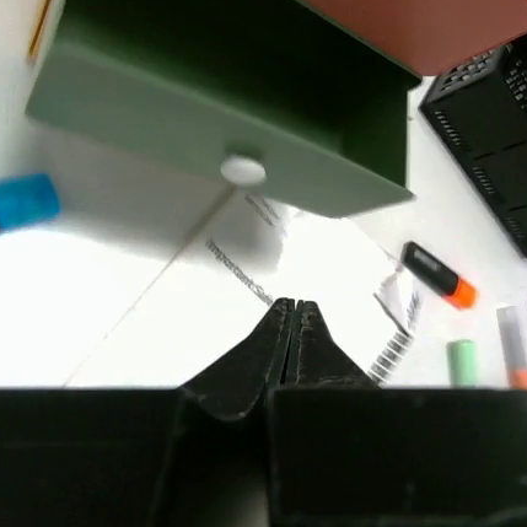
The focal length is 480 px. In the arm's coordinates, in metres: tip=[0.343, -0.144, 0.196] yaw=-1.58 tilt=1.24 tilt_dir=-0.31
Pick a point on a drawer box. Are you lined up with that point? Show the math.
Drawer box: pixel (179, 62)
Going straight down, the gripper lands at: (103, 340)
Offset right in the picture ≈ -0.001 m
Offset up in the picture ≈ 0.146 m
Picture right, in the arm's axes = (cos(yaw), sin(yaw)) = (cos(-1.58), sin(-1.58)) = (-0.009, -1.000)
Picture up, in the arm's axes = (-sin(yaw), cos(yaw)) = (1.000, -0.009)
Move = offset right × picture right + offset up × picture up = -0.001 × (-0.009, -1.000) + 0.146 × (1.000, -0.009) = (0.146, 0.000) m
New position = tip + move = (0.343, -0.144) + (0.146, 0.000) = (0.489, -0.144) m
Distance to move = √(0.146² + 0.000²) = 0.146 m
Lined up (within 0.02 m)? 0.146 ≥ 0.02, so no
